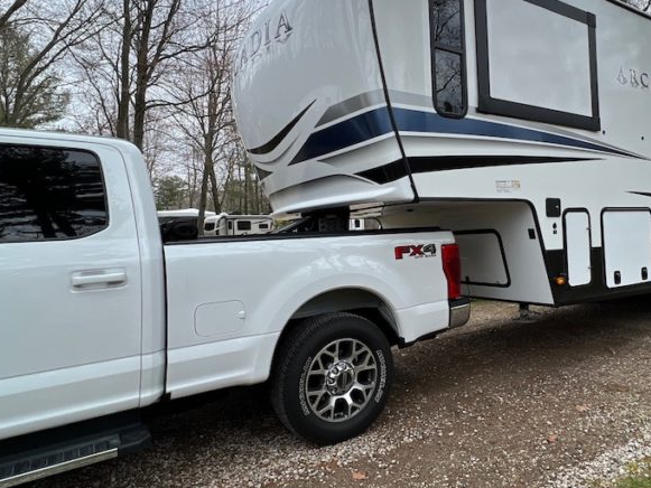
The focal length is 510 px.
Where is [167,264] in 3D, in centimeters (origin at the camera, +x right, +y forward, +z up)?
(-80, 282, -10)

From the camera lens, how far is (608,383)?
4.07 metres

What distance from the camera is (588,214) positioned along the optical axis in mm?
4262

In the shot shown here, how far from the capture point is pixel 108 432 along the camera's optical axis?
2799mm

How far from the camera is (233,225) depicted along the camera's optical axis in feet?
22.3

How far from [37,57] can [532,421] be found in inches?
475

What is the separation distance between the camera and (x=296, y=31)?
391cm

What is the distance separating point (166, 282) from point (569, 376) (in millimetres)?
3478

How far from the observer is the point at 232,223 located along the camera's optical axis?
22.4 ft

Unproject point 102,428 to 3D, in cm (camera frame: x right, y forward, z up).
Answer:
(-110, 281, -93)

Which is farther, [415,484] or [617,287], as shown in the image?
[617,287]

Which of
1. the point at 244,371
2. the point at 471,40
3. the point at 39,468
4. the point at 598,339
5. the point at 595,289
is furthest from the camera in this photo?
the point at 598,339

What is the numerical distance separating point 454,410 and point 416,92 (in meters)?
2.35

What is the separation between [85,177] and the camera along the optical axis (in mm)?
2838

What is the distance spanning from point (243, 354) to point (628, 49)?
182 inches

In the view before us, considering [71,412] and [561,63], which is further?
[561,63]

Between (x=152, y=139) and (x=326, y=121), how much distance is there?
69.0 ft

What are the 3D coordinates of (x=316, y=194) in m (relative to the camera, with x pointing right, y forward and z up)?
(-0.05, 4.08, 0.40)

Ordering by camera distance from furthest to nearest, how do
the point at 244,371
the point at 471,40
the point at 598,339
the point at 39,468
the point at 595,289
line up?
the point at 598,339 > the point at 595,289 > the point at 471,40 > the point at 244,371 > the point at 39,468

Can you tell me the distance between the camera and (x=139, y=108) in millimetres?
12068

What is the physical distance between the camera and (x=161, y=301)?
281cm

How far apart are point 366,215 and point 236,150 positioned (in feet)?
69.8
